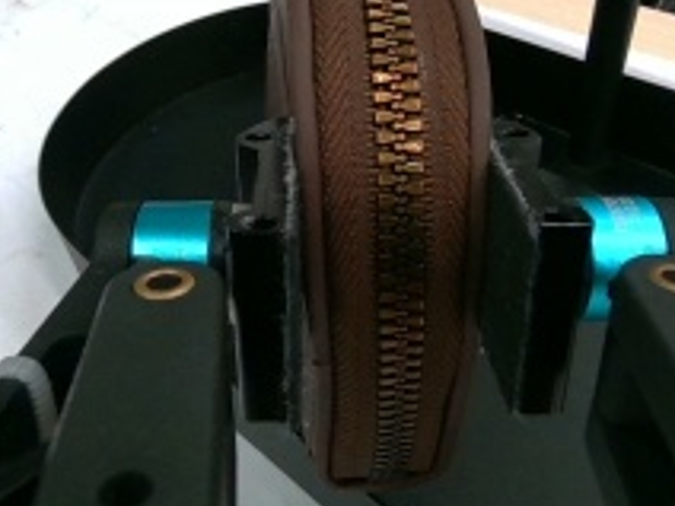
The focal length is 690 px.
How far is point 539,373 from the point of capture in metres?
0.09

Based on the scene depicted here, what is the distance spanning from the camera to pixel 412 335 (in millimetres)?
100

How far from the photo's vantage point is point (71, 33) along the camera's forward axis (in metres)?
0.33

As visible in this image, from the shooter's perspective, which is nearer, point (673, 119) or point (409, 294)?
point (409, 294)

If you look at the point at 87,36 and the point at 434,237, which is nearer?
the point at 434,237

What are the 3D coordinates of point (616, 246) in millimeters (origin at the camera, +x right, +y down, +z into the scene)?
(35, -1, 87)

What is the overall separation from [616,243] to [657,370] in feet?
0.08

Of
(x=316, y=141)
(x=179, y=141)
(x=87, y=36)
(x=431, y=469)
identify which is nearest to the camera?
(x=316, y=141)

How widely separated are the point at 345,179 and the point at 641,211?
39mm

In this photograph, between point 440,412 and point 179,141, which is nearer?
point 440,412

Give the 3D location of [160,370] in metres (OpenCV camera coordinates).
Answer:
(-0.015, 0.010, 0.061)

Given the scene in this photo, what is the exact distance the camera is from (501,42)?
0.23 m

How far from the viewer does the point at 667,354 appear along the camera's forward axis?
0.215ft

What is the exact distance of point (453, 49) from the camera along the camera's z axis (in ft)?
0.31

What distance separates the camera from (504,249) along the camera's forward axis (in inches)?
3.62

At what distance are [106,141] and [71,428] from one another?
21.5cm

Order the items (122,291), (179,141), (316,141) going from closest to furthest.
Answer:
(122,291), (316,141), (179,141)

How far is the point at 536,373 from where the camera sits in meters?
0.09

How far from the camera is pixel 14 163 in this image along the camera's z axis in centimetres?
26.1

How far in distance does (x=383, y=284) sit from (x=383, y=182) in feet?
0.05

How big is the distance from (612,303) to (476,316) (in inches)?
1.02

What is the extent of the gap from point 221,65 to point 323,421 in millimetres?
207

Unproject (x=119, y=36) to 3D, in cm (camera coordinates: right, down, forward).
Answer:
(-10.5, -10.4, 32.5)
